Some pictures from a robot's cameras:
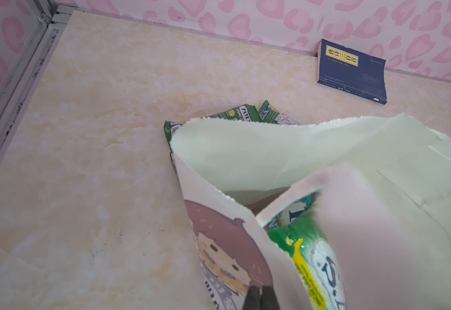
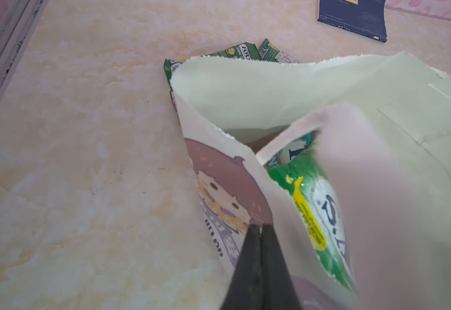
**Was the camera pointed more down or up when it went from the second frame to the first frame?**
up

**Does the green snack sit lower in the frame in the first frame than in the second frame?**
yes

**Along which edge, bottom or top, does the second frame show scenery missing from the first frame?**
bottom

